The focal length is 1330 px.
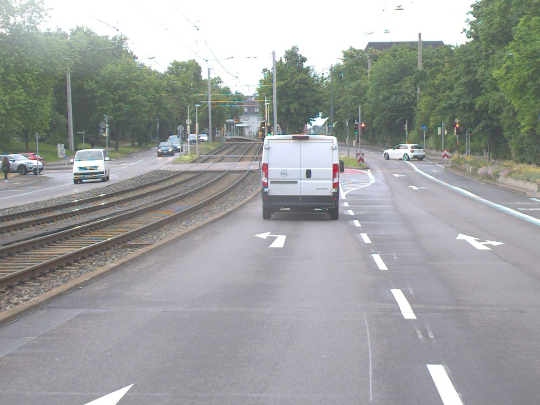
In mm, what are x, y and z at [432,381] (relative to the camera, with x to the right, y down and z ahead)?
(1178, 1282, 9658)

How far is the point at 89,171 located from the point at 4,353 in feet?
223

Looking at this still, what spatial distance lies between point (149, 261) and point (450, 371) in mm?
10989

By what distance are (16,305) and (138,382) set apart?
4536mm

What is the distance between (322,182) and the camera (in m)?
33.9

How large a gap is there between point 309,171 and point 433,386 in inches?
961

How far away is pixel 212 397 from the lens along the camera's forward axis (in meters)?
8.95

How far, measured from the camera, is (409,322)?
13.2 meters

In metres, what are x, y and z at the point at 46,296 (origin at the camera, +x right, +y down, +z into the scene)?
(-2.43, 1.02, 14.58)

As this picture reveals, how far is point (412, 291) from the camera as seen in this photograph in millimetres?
16314

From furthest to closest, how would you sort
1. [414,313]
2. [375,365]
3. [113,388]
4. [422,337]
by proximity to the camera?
[414,313], [422,337], [375,365], [113,388]

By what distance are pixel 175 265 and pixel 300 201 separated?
14260 mm

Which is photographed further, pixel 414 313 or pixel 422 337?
pixel 414 313

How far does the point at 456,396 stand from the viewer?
9.02m

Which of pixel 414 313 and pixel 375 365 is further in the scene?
pixel 414 313

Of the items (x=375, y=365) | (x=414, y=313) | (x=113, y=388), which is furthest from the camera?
(x=414, y=313)

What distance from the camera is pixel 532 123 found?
73.8 m

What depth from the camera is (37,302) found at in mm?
14070

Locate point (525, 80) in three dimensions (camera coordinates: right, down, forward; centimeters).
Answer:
(1309, -620, 6826)

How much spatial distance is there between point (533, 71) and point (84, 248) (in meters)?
45.4

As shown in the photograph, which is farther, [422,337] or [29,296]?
[29,296]

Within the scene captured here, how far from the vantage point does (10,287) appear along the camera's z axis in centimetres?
1649

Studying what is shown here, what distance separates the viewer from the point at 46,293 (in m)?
15.1
